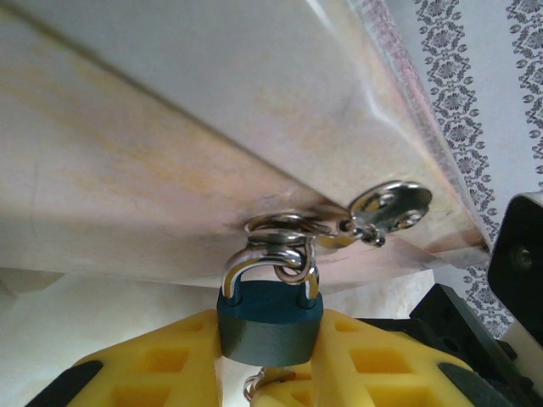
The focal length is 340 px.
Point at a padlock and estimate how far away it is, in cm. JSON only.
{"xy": [268, 318], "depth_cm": 7.5}
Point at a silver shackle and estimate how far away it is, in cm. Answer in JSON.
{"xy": [280, 256], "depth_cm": 6.7}
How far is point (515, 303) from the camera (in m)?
0.117
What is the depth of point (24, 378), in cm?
10.3
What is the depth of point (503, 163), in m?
0.569
